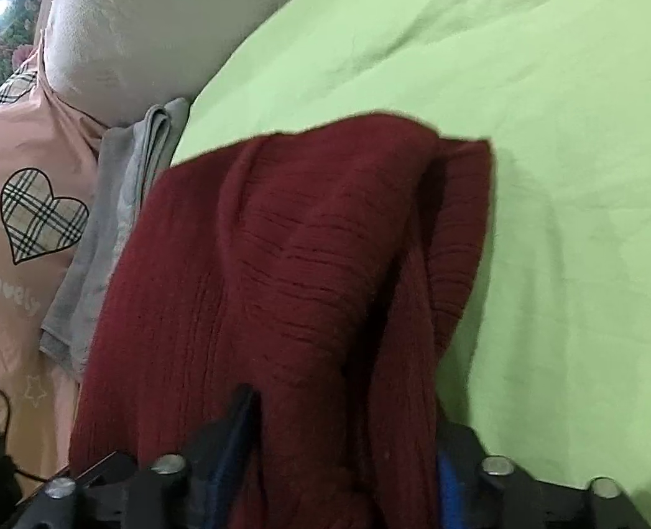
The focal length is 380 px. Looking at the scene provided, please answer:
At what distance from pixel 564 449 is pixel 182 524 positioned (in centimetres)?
10.2

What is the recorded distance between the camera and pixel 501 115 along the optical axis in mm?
161

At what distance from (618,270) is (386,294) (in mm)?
76

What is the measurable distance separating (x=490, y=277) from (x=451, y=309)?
2.8cm

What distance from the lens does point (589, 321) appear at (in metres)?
0.098

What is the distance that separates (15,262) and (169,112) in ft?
1.288

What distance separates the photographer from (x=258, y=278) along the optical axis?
4.68 inches

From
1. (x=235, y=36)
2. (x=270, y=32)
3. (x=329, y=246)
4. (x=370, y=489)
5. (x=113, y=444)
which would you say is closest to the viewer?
(x=370, y=489)

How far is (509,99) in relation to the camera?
0.160 m

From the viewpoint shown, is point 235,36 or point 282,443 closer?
point 282,443

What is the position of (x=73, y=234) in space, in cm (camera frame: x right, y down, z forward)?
(-51.3, -7.0, 65.7)

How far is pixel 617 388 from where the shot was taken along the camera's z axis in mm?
81

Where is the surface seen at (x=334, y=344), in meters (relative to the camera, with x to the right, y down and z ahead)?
(0.002, 0.021, 0.101)

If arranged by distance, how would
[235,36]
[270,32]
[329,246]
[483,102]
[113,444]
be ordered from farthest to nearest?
[235,36]
[270,32]
[483,102]
[113,444]
[329,246]

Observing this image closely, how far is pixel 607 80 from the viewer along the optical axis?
11.6 cm

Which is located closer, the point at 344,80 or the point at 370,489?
the point at 370,489

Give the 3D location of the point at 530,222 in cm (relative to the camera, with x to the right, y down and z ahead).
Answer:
(7.8, -1.7, 13.0)

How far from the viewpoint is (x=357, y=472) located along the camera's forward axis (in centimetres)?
9.3

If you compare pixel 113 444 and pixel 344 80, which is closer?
pixel 113 444

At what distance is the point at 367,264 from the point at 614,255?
0.081 m

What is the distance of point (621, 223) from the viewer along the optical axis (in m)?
0.098

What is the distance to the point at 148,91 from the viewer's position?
22.71 inches

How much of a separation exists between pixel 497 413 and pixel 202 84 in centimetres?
61.7
